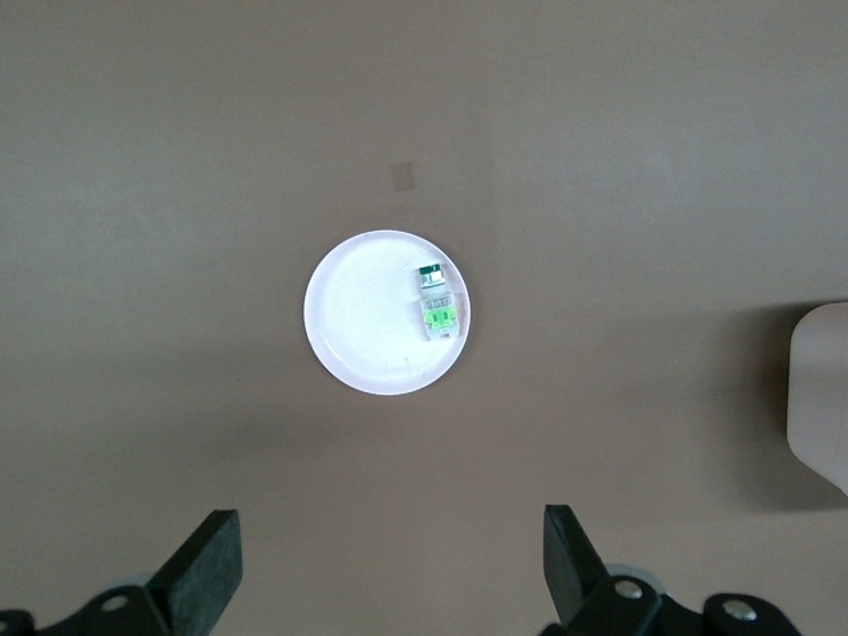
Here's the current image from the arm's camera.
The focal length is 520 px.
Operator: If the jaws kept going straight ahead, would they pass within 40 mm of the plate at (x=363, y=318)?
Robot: no
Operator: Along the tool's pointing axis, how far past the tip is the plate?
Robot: The plate: 428 mm.
